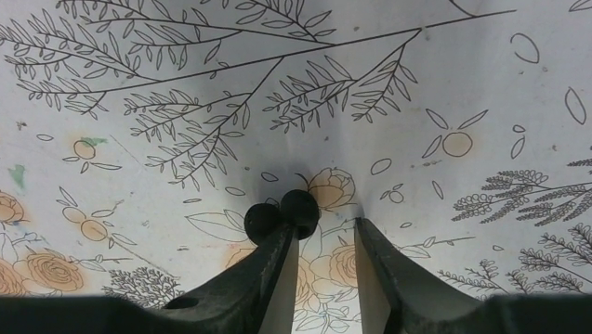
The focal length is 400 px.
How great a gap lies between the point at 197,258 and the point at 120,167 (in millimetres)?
50

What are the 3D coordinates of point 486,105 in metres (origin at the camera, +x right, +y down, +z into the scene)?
(0.057, -0.019, 0.117)

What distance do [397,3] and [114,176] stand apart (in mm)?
119

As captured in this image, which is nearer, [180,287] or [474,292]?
[474,292]

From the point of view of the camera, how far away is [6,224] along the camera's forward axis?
185 mm

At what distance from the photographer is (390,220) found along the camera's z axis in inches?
5.75

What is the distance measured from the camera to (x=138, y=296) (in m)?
0.20

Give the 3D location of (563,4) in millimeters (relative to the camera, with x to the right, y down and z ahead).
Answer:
(69, -42, 99)

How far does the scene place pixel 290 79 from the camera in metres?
0.12

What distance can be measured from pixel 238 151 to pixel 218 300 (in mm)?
71

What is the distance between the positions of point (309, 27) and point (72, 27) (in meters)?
0.07

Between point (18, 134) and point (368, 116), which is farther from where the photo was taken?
point (18, 134)

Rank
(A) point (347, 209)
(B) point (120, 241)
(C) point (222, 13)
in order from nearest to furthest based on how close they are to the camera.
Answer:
(C) point (222, 13) < (A) point (347, 209) < (B) point (120, 241)

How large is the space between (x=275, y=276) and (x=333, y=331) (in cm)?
11.0

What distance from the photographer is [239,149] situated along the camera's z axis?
14.1 centimetres

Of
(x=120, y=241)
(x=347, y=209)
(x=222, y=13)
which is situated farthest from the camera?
(x=120, y=241)

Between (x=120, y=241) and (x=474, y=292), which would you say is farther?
(x=120, y=241)

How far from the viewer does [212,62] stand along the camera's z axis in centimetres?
12.6

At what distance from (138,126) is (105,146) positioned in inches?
0.69

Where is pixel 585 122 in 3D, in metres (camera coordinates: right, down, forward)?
(0.087, -0.013, 0.113)

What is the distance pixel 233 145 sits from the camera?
14.1cm

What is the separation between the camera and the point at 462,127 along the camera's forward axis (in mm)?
122

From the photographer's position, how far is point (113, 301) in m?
0.04
